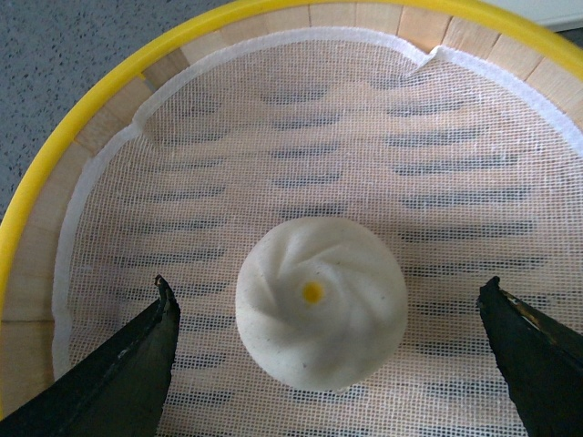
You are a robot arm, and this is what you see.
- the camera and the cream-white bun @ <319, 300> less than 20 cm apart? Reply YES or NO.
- YES.
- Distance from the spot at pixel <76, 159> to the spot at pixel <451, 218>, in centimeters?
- Looks like 14.3 cm.
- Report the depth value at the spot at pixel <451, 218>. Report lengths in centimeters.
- Somewhere near 13.9 cm.
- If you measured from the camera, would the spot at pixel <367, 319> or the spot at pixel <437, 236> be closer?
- The spot at pixel <367, 319> is closer.
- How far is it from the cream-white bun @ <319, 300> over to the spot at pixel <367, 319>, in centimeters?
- approx 1.4 cm
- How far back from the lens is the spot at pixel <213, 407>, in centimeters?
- I'd estimate 12.9 cm.
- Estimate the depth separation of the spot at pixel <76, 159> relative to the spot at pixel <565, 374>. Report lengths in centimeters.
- Close to 6.5 cm.
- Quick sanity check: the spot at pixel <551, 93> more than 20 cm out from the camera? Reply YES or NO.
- NO.
